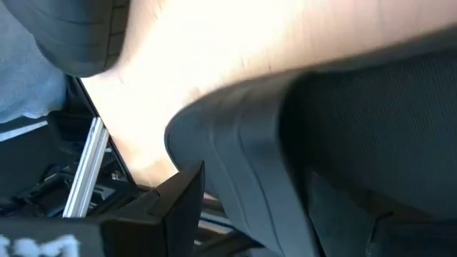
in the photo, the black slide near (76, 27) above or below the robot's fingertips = above
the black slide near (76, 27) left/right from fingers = 12.6 cm to the left
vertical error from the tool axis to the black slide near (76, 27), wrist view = 6.8 cm up
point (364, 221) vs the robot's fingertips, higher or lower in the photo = lower
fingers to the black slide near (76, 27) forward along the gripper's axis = 9.2 cm
